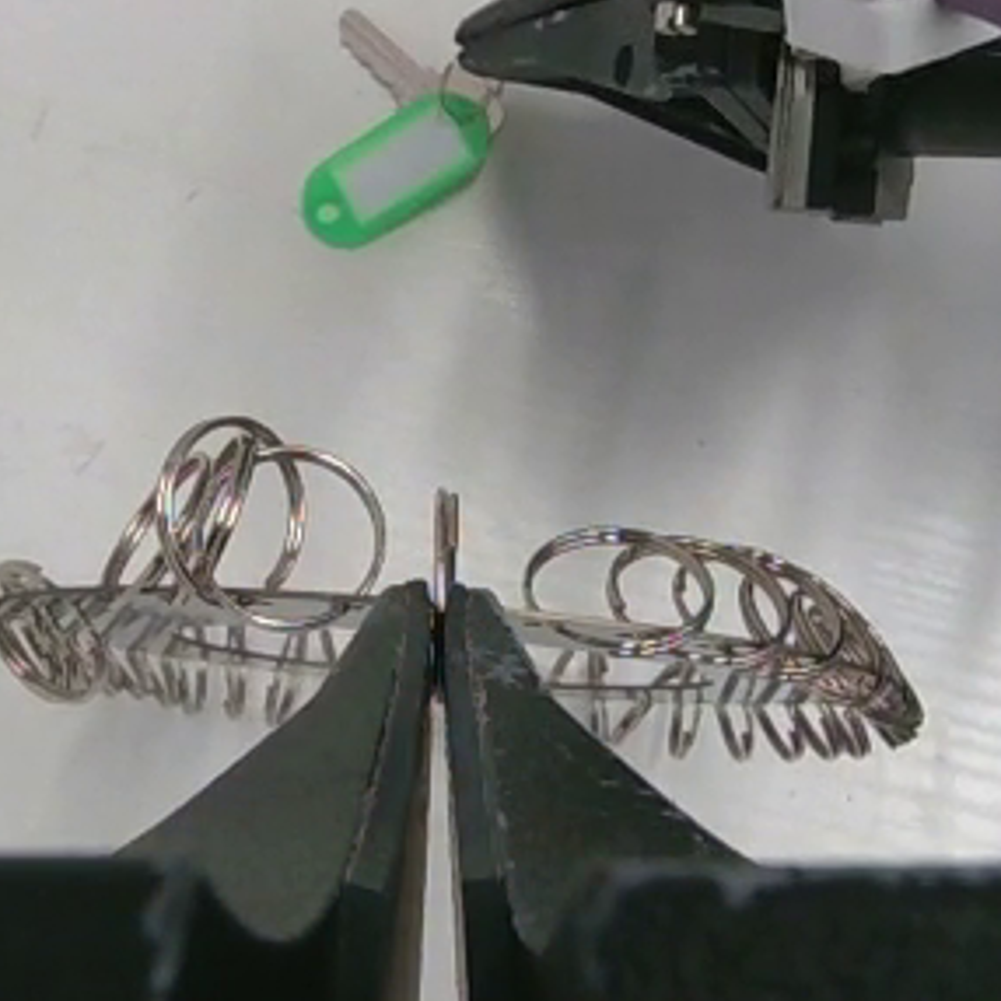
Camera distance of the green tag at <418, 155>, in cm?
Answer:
33.2 cm.
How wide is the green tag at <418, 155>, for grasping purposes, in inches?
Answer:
0.9 in.
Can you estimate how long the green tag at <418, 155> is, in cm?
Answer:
5.1 cm.
